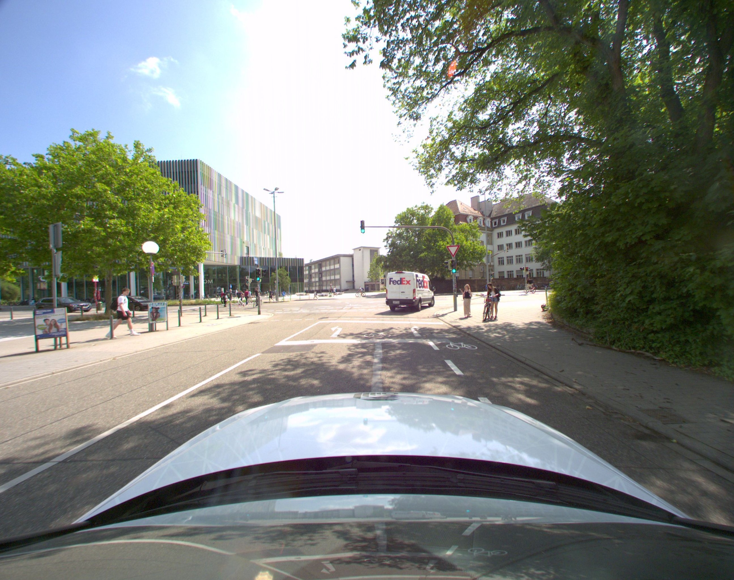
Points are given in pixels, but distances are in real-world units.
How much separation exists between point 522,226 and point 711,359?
567 cm

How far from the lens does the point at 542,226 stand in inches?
299

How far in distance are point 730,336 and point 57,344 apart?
17712mm

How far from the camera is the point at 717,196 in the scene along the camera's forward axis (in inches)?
168

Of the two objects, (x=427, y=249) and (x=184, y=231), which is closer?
(x=184, y=231)

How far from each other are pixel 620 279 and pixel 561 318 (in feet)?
13.2

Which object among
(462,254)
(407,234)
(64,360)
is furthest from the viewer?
(407,234)

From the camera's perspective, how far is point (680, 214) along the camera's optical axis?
5.54 meters

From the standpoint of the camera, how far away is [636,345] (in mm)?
5670

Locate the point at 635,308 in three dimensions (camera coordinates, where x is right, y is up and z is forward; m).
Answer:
(5.47, -0.42, 5.71)

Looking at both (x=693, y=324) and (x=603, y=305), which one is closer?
(x=693, y=324)

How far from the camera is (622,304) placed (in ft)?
18.7

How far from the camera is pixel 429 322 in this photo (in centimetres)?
1229

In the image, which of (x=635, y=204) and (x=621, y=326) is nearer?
(x=635, y=204)

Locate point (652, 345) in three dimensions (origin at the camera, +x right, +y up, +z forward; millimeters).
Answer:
(5472, -1105, 5359)

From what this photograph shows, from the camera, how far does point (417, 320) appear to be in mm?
13075

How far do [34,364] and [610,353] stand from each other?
13122 mm

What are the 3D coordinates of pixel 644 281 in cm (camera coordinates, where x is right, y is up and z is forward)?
(530, 14, 534)

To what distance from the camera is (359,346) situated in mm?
7258

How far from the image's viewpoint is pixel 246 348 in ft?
24.9

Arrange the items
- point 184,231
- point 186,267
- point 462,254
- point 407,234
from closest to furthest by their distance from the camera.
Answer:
point 186,267 < point 184,231 < point 462,254 < point 407,234

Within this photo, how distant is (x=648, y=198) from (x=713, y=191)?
905 millimetres

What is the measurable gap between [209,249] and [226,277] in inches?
2122
